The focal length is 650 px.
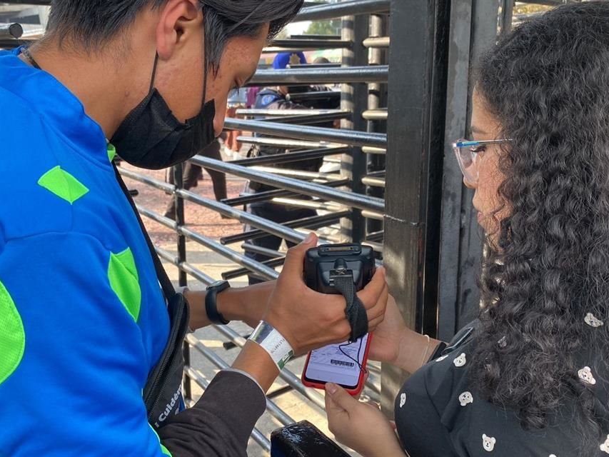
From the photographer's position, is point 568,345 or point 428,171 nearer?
point 568,345

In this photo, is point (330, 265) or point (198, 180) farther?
point (198, 180)

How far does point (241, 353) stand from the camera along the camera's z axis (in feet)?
4.45

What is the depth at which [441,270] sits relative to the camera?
66.6 inches

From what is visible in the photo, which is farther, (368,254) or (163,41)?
(368,254)

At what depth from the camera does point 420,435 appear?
1336 mm

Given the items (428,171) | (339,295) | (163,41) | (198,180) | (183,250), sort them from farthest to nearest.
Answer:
(198,180) → (183,250) → (428,171) → (339,295) → (163,41)

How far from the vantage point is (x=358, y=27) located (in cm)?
376

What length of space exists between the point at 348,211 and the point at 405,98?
247 centimetres

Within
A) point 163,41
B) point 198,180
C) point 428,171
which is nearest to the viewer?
point 163,41

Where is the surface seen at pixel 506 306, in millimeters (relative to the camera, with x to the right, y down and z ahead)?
(382, 148, 1222)

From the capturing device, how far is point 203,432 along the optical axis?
3.81 ft

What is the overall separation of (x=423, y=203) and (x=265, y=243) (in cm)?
328

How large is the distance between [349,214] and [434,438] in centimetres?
282

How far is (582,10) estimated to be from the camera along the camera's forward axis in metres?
1.21

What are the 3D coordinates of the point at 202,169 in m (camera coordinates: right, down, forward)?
(-1.72, -0.99, 10.92)

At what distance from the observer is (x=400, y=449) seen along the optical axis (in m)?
1.42

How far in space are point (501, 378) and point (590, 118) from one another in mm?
487

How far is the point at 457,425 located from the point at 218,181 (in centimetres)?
667

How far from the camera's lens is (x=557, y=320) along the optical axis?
3.77ft

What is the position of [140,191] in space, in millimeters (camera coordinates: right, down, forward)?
(-2651, -605, 10466)

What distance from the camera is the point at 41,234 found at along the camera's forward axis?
893 mm

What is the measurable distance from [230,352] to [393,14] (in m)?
3.37
